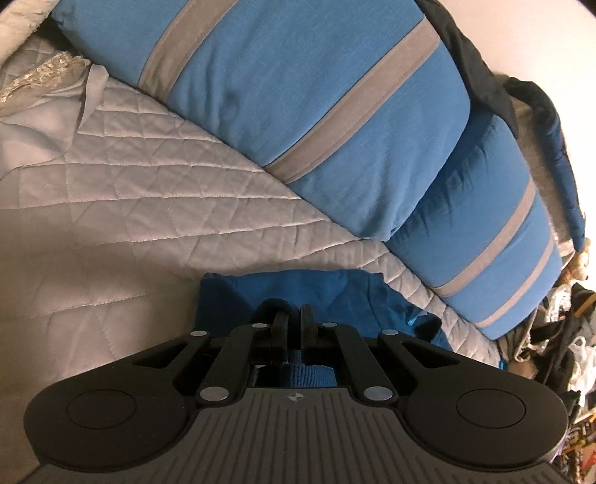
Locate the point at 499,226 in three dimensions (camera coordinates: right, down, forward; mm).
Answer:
(382, -43, 415)

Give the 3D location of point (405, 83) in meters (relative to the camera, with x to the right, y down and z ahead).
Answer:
(0.138, -0.206, 0.281)

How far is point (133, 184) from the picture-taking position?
215 mm

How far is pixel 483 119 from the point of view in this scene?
0.351m

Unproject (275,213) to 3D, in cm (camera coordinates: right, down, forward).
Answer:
(-2.4, -4.2, 32.9)

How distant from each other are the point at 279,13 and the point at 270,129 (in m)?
0.139

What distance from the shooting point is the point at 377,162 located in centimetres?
33.4

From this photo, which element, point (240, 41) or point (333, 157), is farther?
point (333, 157)

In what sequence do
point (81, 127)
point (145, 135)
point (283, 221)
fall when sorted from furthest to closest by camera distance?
point (283, 221) > point (145, 135) > point (81, 127)

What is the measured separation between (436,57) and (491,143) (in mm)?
176

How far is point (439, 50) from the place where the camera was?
26.9 cm

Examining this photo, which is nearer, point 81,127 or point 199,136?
point 81,127

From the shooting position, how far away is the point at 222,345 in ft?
0.300

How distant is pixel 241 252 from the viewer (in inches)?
10.31

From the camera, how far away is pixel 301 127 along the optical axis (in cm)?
29.7

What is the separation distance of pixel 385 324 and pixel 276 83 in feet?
0.972

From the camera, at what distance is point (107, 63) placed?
20.6 centimetres

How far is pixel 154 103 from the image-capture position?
10.71 inches

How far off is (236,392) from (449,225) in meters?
0.451

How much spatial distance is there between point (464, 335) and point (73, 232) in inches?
26.43

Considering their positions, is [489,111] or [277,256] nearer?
[277,256]

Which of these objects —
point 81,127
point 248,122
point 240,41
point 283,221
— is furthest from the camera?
point 283,221

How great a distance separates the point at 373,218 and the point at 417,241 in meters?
0.110
